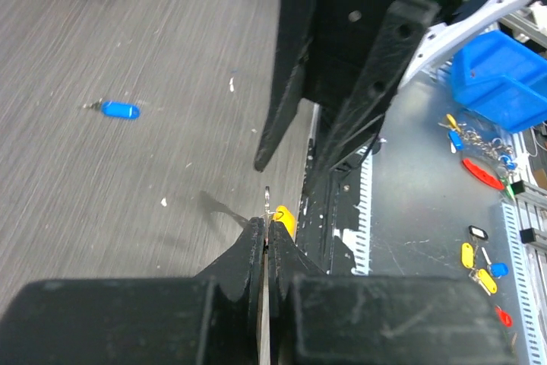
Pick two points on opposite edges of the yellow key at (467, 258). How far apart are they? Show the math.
True size ≈ 4.7 cm
Opposite edges: (467, 242), (467, 268)
Size in the image = 268 - 242 = 26 px
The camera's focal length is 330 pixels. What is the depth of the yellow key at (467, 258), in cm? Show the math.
Distance = focal length · true size / size in the image = 330 · 4.7 / 26 = 59.7 cm
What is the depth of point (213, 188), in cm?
46.2
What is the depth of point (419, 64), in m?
0.446
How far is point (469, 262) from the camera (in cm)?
58.9
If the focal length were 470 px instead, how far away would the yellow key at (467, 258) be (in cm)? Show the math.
Distance = focal length · true size / size in the image = 470 · 4.7 / 26 = 85.0 cm
